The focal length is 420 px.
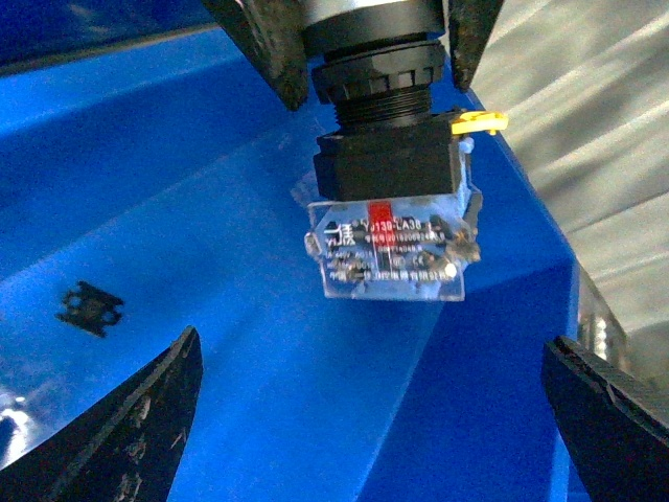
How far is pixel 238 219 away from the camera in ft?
1.313

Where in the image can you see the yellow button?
[387, 209]

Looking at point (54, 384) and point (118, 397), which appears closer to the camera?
point (118, 397)

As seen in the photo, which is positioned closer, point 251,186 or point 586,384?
point 586,384

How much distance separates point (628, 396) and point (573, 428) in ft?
0.060

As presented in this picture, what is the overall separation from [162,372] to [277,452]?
0.292 m

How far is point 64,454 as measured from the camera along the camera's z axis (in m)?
0.062

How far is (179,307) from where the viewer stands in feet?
1.076

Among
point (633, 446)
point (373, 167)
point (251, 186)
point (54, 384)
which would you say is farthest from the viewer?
point (251, 186)

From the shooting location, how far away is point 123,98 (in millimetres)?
202

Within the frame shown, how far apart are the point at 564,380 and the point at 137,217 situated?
0.322 meters

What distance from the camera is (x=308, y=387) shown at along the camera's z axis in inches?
15.21

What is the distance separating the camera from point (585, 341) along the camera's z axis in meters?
1.070

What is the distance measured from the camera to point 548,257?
0.514m

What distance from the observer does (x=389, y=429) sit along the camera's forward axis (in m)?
0.440

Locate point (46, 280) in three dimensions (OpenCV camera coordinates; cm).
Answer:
(-18.4, 1.6, 26.4)

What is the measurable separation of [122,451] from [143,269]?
274 millimetres

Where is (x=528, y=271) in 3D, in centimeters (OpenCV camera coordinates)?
(24.9, 1.9, 53.3)
